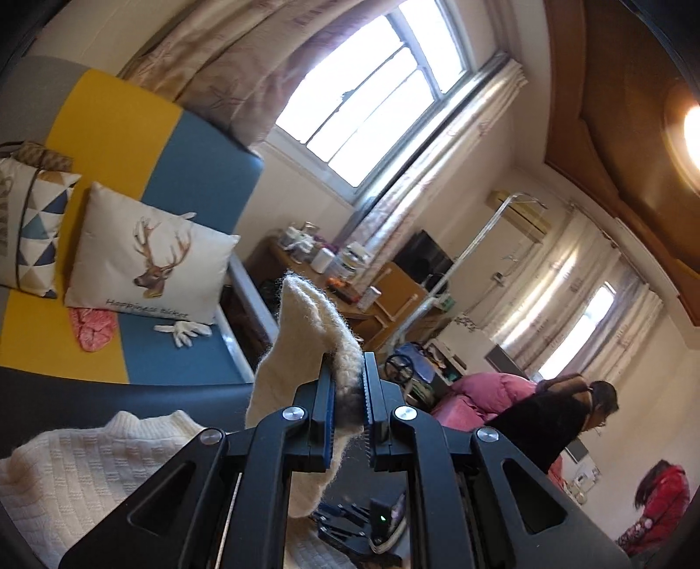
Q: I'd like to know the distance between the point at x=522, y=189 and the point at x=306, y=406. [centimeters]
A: 355.5 cm
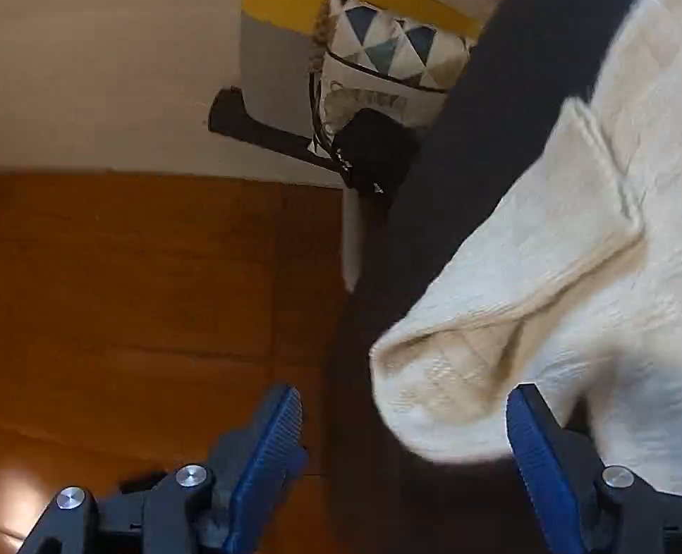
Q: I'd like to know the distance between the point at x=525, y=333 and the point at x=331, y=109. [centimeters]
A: 90.4 cm
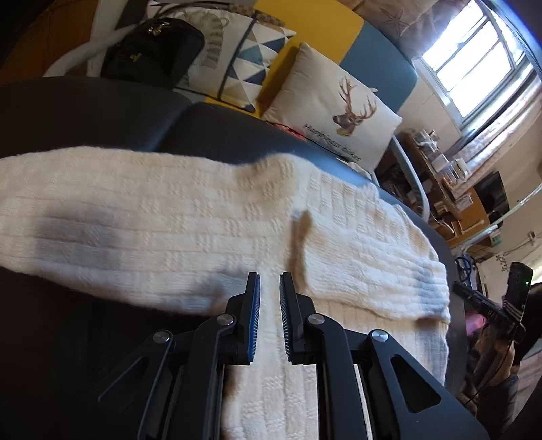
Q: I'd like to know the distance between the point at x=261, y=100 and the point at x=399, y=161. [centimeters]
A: 60.2 cm
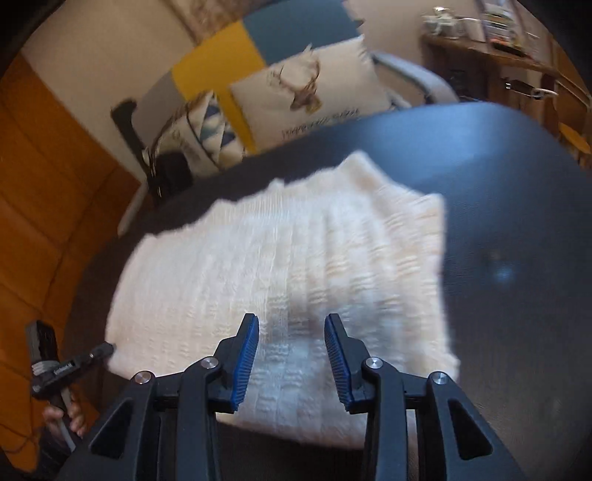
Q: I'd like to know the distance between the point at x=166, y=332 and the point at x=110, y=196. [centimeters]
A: 152.1 cm
